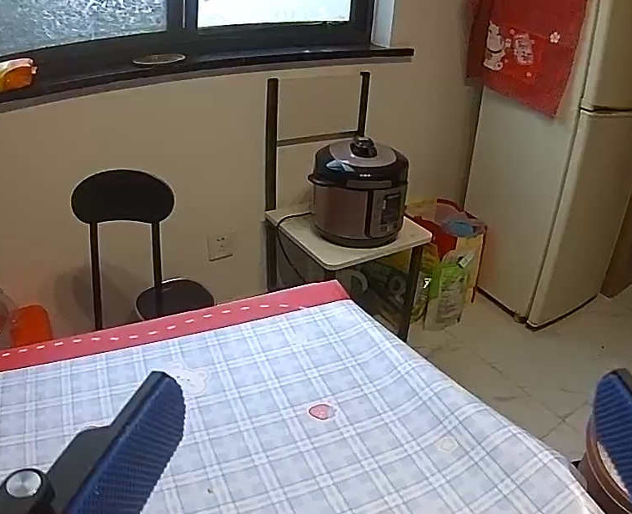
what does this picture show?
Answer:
A home kitchen or dining area seen over a checked table, with a pressure cooker on a chair and a fridge in the corner.
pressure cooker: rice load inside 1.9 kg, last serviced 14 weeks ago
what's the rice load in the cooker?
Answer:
1.9 kg
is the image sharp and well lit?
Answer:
It's lit well enough to make things out, but a bit soft and grainy.
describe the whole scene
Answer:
A table with a blue and white checked cloth and a red border fills the foreground, with blue-padded gripper fingers at the left and right edges. Behind it are a black-backed chair, an electric pressure cooker on a white-seated chair, and some colorful bags on the floor. A pale fridge with a red cloth hanging over it stands on the right, and a window runs along the back wall.
Looking at this photo, what's the depth of the checked tablecloth at <258, 501>? Give it in meters.
Answer:
0.5 m.
